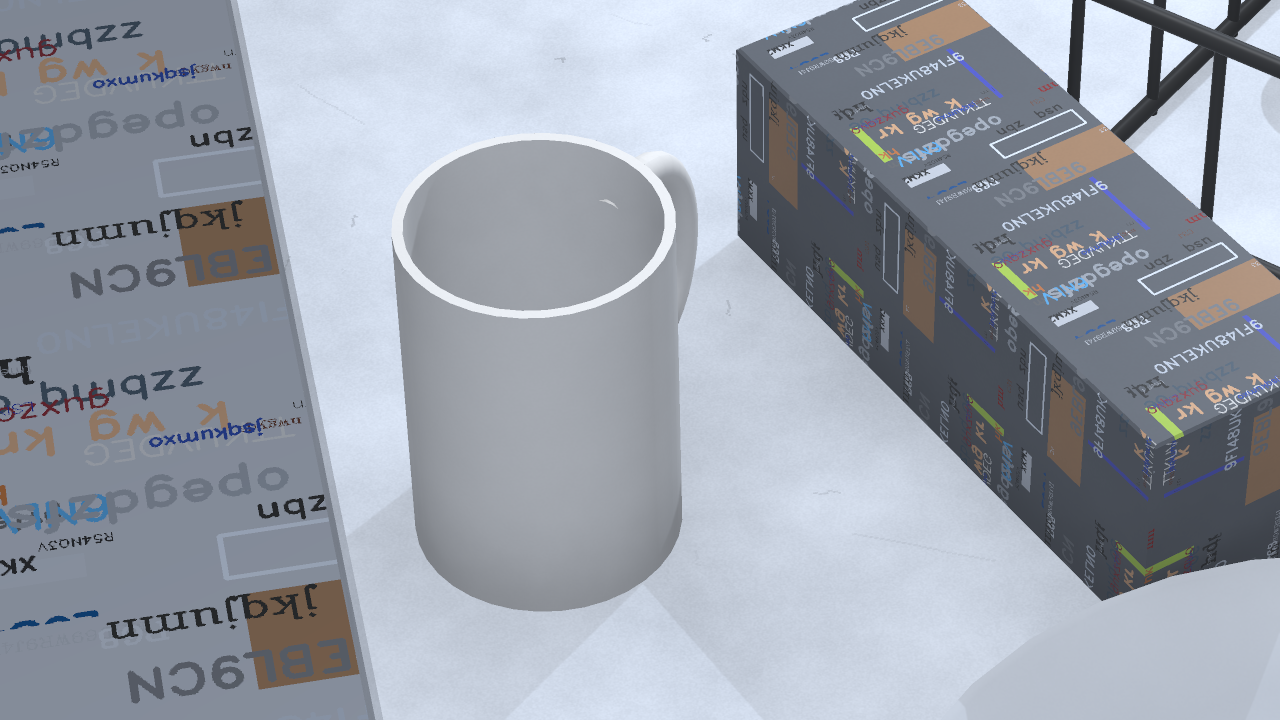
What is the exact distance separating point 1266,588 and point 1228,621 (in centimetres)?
1.5

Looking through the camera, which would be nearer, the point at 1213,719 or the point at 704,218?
the point at 1213,719

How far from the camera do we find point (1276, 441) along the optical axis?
3.735 ft

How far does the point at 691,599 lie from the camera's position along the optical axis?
1.17 metres

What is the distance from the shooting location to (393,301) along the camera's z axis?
1270 millimetres

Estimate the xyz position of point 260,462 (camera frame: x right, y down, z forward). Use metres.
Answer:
(-0.208, 0.056, 2.301)

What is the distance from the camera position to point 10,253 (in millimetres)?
2435

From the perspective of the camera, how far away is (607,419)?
1.13 m

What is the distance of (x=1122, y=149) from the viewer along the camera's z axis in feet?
3.94

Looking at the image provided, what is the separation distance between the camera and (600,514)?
115.1 cm

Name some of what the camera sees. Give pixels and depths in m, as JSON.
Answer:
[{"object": "mug", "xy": [544, 392], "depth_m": 1.116}]

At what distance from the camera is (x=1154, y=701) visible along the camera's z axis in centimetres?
112.4

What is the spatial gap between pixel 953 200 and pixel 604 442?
129 mm

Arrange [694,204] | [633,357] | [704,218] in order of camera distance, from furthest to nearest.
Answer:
1. [704,218]
2. [694,204]
3. [633,357]

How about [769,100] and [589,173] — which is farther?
[769,100]

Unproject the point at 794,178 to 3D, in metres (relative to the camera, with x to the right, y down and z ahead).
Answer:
(0.045, -0.053, 1.238)

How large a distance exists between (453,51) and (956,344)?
24.7 centimetres

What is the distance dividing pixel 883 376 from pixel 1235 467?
137mm
